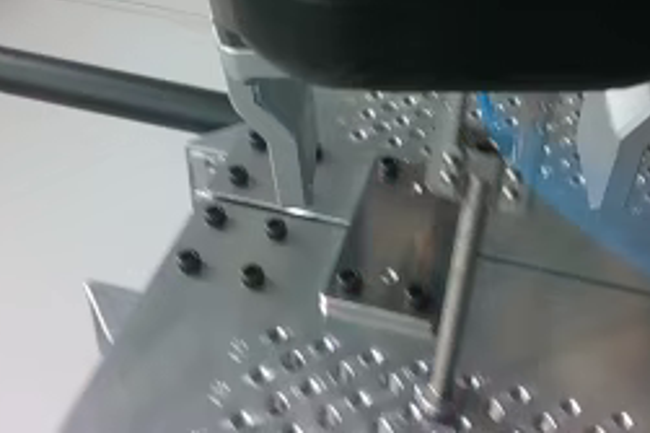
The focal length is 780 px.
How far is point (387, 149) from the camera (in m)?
0.42
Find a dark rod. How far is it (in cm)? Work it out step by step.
Position in the image: (110, 92)
Edge pixels: (29, 98), (38, 55)
Span in pixels = √((38 − 29)² + (98 − 55)²) = 44 px
True span ≈ 2.8 cm
Depth = focal length × true span / span in pixels = 780 × 2.8 / 44 = 49.6 cm
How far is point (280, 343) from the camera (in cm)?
32.1
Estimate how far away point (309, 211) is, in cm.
38.1
